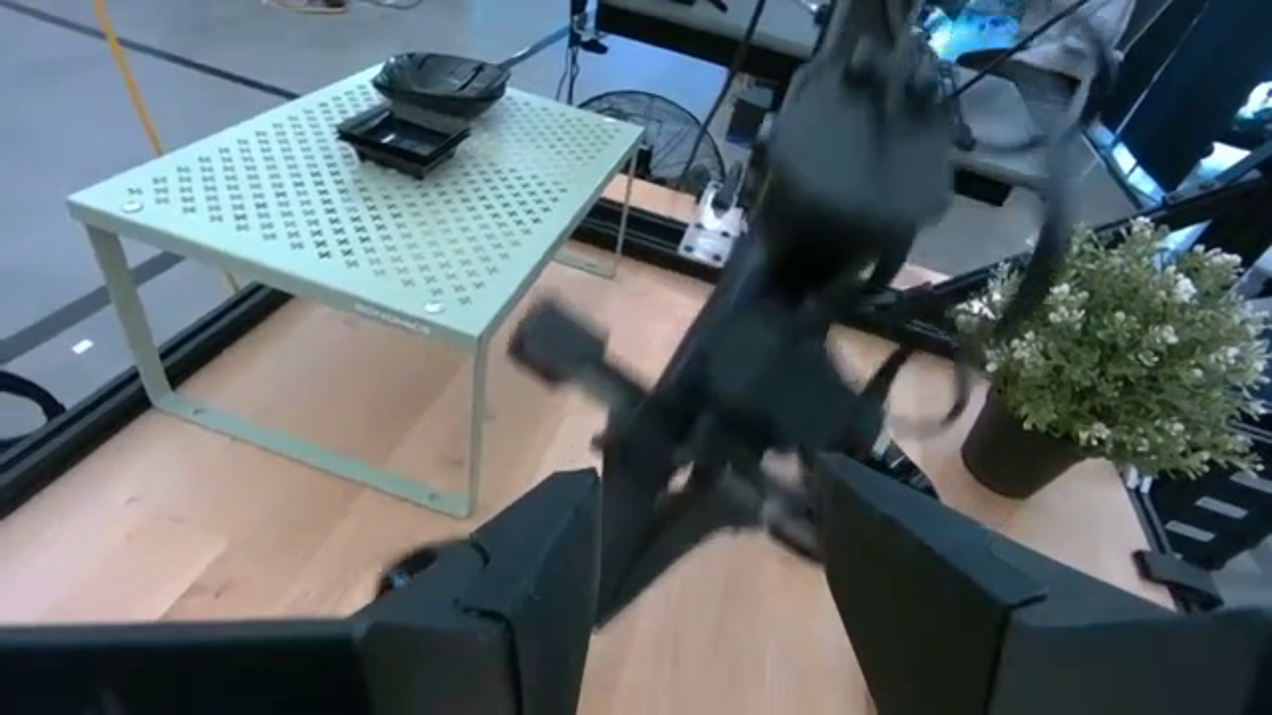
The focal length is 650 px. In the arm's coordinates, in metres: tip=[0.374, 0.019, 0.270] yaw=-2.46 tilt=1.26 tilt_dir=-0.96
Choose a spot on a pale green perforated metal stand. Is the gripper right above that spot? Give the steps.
Pale green perforated metal stand: pixel (358, 219)
Spot straight below the gripper: below the image
Offset right in the image ≈ -0.152 m
Offset up in the image ≈ 0.262 m
Image right, in the arm's axes = (cos(yaw), sin(yaw)) = (cos(-2.46), sin(-2.46)) = (-0.777, -0.630)
Image up, in the arm's axes = (-sin(yaw), cos(yaw)) = (0.630, -0.777)
Move = offset right * image right + offset up * image up = -0.152 * (-0.777, -0.630) + 0.262 * (0.630, -0.777) = (0.283, -0.108) m
Target = tip + move = (0.374, 0.019) + (0.283, -0.108) = (0.657, -0.089) m
Distance to move = sqrt(0.283^2 + (-0.108)^2) = 0.303 m
Lined up (within 0.02 m)? 0.303 >= 0.02, so no
